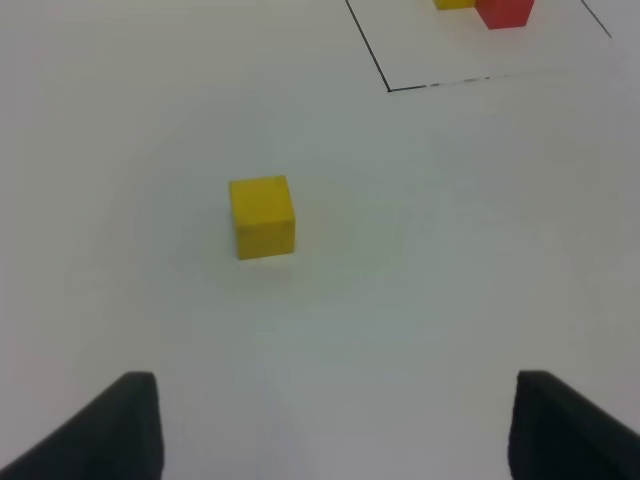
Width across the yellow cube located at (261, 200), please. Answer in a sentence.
The span of the yellow cube located at (261, 200) from edge to edge is 39 millimetres.
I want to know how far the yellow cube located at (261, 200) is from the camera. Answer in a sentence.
In camera coordinates, the yellow cube located at (261, 200) has a depth of 409 millimetres.
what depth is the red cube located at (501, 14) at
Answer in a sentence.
The camera sees the red cube located at (501, 14) at a depth of 599 millimetres.
